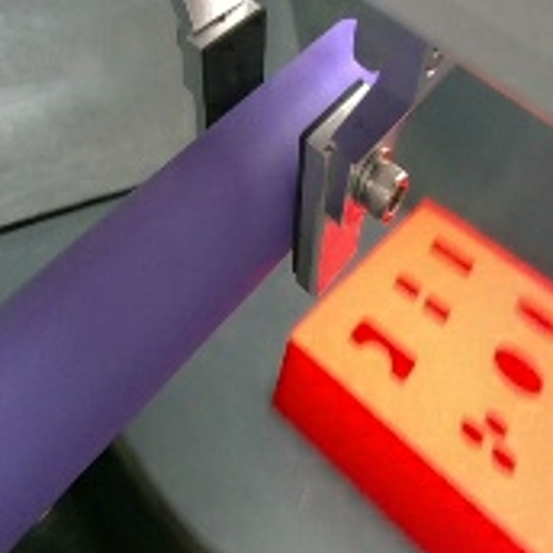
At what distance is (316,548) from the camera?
285 mm

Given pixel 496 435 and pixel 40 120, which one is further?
pixel 40 120

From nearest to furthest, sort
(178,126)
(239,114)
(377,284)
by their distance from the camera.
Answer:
(239,114), (377,284), (178,126)

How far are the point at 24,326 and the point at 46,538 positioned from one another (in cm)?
18.2

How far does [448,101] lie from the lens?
54.0cm

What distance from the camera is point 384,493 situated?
30.6 centimetres

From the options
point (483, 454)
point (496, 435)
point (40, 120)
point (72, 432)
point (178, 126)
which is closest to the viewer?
point (72, 432)

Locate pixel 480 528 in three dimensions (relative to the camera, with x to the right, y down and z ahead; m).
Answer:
(0.111, 0.103, 0.273)

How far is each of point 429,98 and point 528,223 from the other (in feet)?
0.466

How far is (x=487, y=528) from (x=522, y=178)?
1.048ft

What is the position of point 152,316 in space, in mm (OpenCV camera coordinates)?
(-26, 6, 103)

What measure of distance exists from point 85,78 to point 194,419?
261 mm

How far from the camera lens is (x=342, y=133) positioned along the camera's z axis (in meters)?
0.112

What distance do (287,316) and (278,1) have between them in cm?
35.5

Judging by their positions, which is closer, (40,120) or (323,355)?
(323,355)

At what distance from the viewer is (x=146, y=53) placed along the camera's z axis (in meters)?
0.487

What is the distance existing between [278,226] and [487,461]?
0.225m

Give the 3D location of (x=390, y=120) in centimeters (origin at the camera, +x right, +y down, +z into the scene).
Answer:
(2.4, -2.5, 11.0)

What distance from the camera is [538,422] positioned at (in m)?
0.325

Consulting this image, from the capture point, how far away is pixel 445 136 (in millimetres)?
545

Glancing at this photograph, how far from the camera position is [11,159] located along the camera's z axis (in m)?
0.388

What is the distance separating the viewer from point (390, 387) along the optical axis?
0.309 meters

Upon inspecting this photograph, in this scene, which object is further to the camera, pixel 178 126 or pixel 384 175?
pixel 178 126
